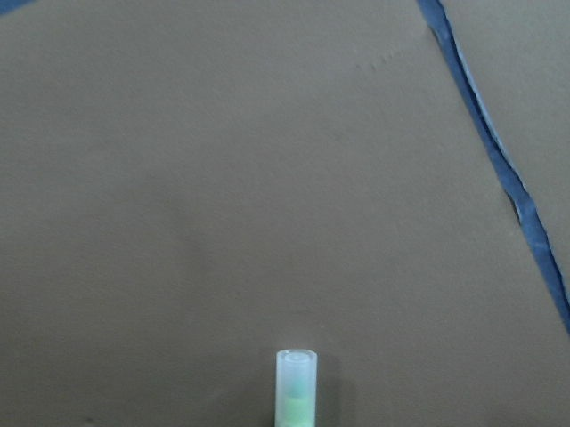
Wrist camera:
Measured from the camera, the point at <10, 330> is one hundred sixty millimetres away.
Along the camera's viewing axis, the point at <172, 137> is one hundred sixty-three millimetres out.
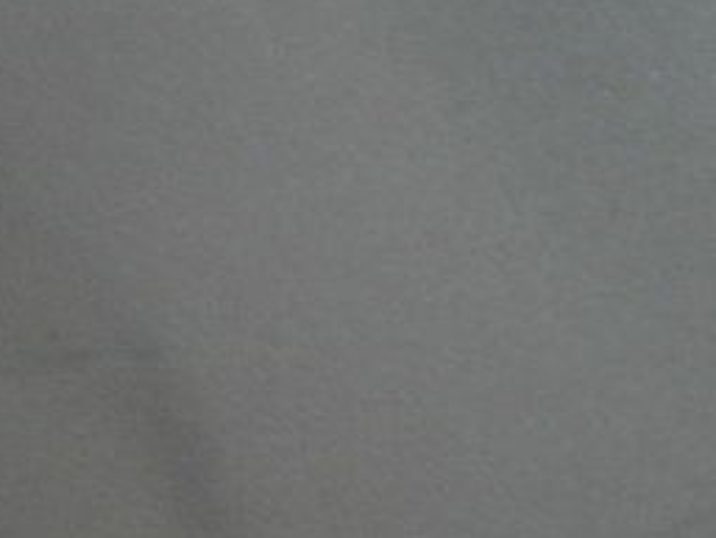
Measured from the camera, the point at <628, 15> is one hundred eighty-eight millimetres away.
Along the camera's viewing axis, the point at <672, 48> is one hundred eighty-eight millimetres out.
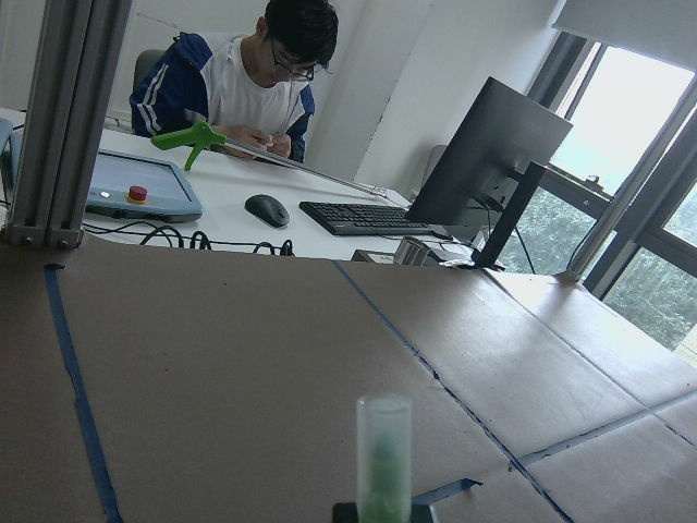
Measured from the camera, the point at <129, 453> is three hundred sixty-three millimetres away.
Along the camera's viewing axis, the point at <268, 209> is one thousand ninety-three millimetres out.
